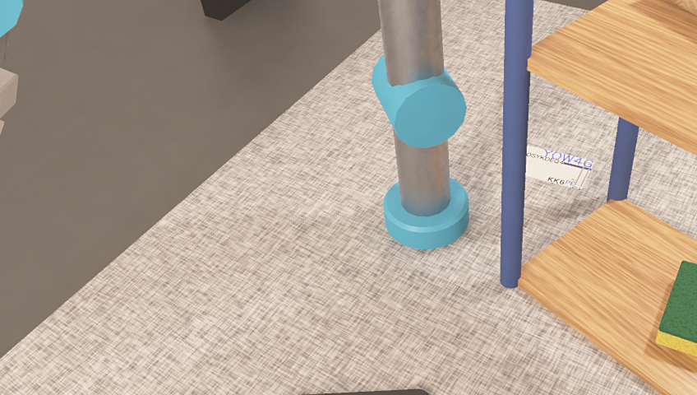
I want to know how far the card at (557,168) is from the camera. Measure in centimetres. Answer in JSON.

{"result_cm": 90.8}

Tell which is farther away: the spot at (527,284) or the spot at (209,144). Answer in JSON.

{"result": "spot at (209,144)"}

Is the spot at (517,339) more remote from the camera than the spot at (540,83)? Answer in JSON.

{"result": false}

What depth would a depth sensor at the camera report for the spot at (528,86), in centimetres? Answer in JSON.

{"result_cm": 61.8}

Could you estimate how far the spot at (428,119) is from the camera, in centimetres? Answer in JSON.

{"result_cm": 72.4}

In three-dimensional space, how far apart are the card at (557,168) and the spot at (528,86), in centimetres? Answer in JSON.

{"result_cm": 31.4}

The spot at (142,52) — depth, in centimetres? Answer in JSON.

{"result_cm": 248.3}

